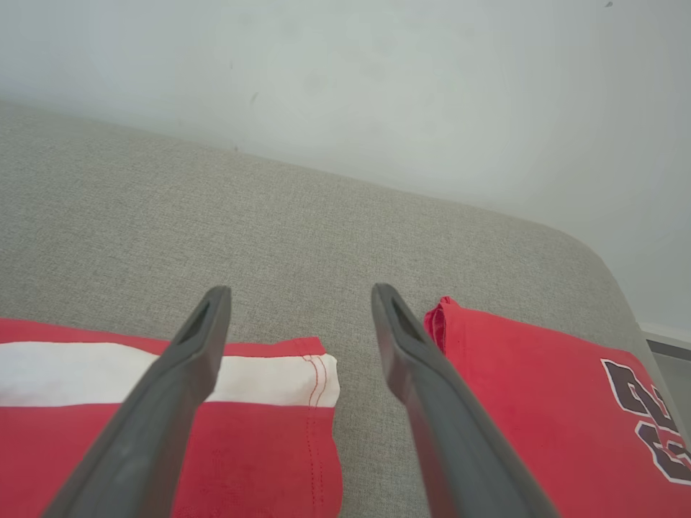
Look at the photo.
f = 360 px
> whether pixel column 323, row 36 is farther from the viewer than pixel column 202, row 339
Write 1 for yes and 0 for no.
1
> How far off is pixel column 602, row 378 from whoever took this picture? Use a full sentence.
The range from the camera to pixel column 602, row 378 is 27.4 cm.
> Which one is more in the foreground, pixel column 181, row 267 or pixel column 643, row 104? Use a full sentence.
Out of pixel column 181, row 267 and pixel column 643, row 104, closest to the camera is pixel column 181, row 267.
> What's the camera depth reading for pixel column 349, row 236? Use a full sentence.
The z-distance from the camera to pixel column 349, row 236 is 34.8 cm.
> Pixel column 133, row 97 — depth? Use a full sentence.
From where the picture was taken, pixel column 133, row 97 is about 53.5 cm away.
